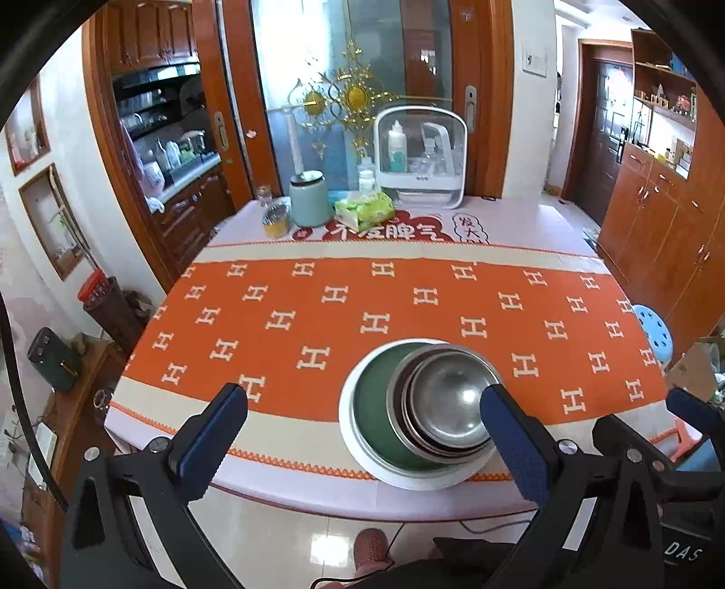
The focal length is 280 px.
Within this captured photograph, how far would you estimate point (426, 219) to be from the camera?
72.6 cm

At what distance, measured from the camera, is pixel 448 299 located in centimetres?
50.8

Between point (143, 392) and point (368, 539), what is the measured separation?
82.2 cm

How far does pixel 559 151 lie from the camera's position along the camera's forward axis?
230.0cm

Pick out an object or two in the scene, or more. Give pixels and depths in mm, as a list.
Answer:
- green bowl (375, 403): 339 mm

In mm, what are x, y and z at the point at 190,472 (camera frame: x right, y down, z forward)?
(-51, 49, 61)

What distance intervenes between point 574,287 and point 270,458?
0.69 metres

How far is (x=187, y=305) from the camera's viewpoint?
551mm

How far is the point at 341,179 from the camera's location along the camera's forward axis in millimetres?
898

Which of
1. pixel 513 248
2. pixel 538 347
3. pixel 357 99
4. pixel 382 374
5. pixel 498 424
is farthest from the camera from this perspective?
pixel 357 99

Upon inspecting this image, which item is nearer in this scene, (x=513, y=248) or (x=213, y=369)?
(x=213, y=369)

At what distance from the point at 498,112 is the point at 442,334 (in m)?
0.72

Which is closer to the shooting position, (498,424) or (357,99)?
(498,424)

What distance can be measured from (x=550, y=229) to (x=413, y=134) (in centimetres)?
49.3

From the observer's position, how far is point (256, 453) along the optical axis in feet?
1.08

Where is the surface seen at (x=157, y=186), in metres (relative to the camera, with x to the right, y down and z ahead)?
(-1.158, -0.690, 1.165)

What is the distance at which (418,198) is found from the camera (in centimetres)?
75.3

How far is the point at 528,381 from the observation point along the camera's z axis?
0.37 meters
